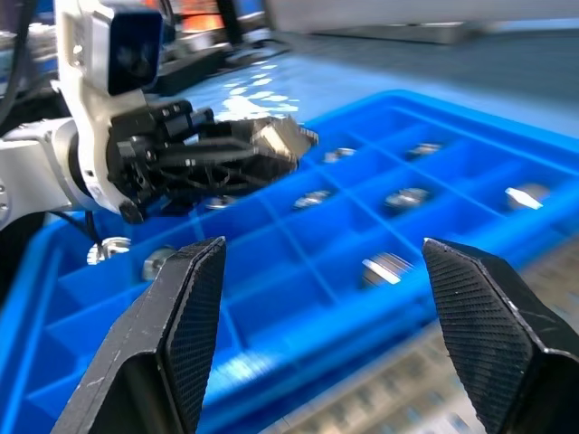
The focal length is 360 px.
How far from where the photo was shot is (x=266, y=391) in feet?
0.481

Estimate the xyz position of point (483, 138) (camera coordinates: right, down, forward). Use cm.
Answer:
(14.9, -5.9, 26.4)

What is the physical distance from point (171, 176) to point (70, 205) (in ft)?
0.310

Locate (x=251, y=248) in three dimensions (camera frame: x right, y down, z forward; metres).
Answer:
(-0.022, 0.021, 0.244)

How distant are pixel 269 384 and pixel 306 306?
0.069 meters

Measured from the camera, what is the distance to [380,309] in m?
0.153

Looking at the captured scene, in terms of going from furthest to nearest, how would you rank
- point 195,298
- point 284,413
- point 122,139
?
point 122,139, point 284,413, point 195,298

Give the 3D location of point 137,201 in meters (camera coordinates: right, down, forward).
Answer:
(-0.079, -0.009, 0.193)

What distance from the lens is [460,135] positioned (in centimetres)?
28.1

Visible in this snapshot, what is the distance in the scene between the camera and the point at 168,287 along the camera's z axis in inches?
2.88

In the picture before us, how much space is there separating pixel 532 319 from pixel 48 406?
0.218 metres

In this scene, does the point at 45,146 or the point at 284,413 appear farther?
the point at 45,146

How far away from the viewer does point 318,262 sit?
0.689 ft

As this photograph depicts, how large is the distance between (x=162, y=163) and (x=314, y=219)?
4.54 inches

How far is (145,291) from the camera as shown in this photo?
7.3 cm

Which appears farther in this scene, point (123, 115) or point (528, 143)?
point (528, 143)

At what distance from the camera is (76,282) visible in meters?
0.262

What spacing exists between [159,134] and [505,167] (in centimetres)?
22.2

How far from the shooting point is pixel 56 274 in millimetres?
264

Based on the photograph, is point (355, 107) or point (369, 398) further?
point (355, 107)

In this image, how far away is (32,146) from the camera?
207mm

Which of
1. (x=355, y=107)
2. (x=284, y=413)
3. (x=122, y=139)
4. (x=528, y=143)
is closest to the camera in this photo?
(x=284, y=413)

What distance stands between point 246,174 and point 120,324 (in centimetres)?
10.8
